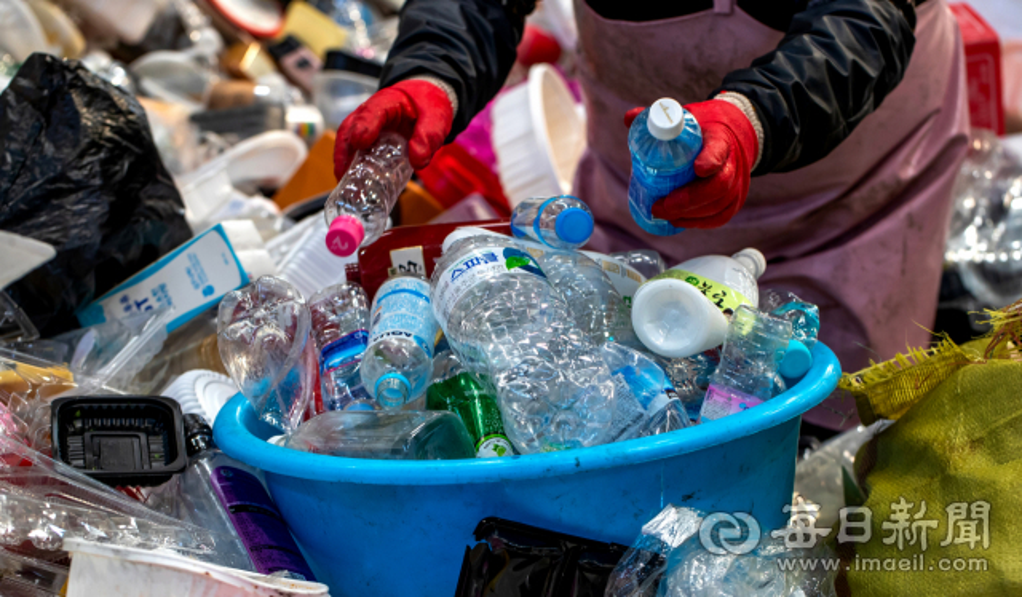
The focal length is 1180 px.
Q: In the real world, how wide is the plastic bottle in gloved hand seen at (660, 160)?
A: 6.1 centimeters
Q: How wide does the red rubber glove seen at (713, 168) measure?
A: 12.2 centimeters
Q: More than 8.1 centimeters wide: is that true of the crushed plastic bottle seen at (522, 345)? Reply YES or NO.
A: YES
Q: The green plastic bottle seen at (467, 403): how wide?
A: 6.0 centimeters
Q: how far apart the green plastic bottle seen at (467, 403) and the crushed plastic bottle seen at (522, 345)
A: 8.0 centimeters
